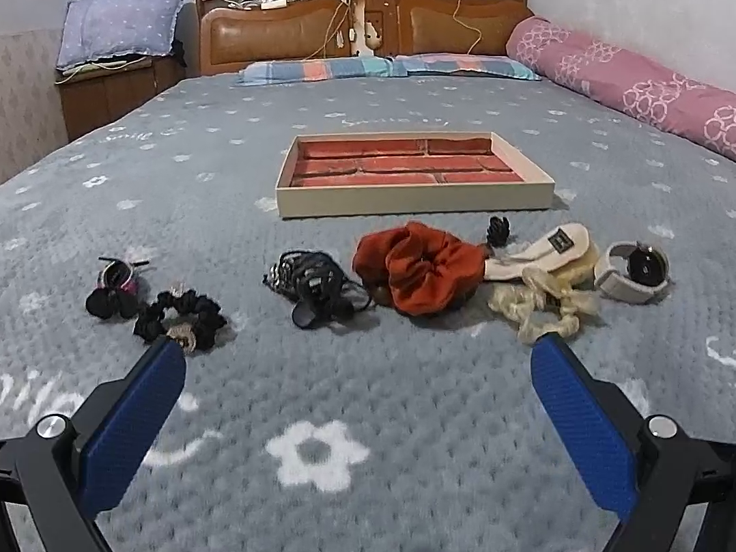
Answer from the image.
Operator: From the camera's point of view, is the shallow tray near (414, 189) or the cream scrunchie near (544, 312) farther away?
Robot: The shallow tray sits farther back.
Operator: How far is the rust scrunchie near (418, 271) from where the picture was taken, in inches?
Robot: The camera is 11.7 in from the rust scrunchie near (418, 271).
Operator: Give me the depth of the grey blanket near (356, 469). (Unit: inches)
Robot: Approximately 7.4 in.
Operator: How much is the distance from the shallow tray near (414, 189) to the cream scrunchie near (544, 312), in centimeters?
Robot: approx 21.4 cm
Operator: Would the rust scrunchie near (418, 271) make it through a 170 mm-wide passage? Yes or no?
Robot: yes
